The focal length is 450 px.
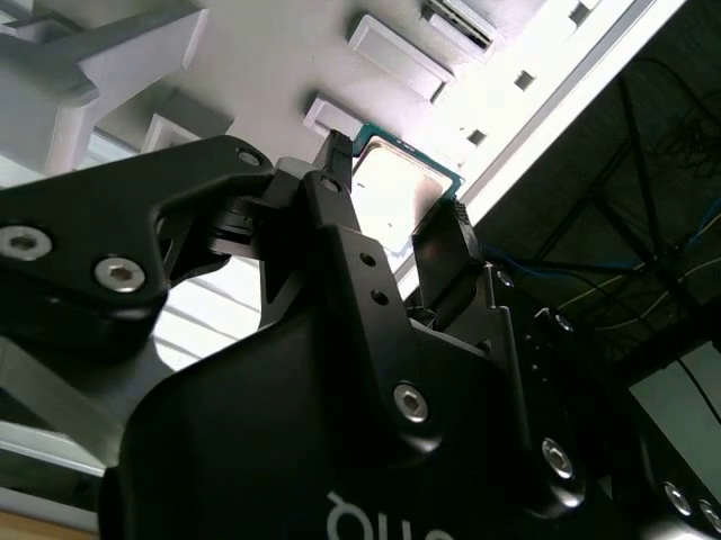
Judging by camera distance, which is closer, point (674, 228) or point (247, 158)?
point (247, 158)

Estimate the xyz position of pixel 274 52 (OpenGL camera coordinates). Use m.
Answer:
(-0.044, 0.114, -0.234)

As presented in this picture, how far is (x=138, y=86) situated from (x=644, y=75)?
1.208 metres

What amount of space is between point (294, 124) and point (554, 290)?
1307 mm

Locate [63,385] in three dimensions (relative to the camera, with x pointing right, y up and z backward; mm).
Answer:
(-40, -16, -61)

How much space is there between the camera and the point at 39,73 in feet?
0.374

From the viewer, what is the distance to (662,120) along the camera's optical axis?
109.5cm

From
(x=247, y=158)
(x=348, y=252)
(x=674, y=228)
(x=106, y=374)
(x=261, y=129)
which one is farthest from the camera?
(x=674, y=228)

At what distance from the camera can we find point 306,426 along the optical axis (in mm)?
65

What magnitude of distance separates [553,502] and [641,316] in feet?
5.416

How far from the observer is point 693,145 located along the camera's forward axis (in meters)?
1.131

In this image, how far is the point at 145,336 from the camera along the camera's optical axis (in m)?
0.069

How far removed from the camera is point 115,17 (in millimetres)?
226

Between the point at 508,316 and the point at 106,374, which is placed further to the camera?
the point at 508,316

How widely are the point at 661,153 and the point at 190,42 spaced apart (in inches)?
50.32

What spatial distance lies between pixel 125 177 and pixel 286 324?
0.041 meters

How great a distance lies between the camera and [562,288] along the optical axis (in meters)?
1.376

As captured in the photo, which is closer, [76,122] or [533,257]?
[76,122]

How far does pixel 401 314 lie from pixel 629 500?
0.059 metres

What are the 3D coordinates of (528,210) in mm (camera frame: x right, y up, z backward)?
(471, 159, -1231)

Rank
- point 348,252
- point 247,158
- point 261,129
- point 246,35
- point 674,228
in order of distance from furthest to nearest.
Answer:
point 674,228 → point 261,129 → point 246,35 → point 247,158 → point 348,252

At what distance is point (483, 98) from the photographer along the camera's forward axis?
25.6 centimetres

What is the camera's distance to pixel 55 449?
18.85 inches
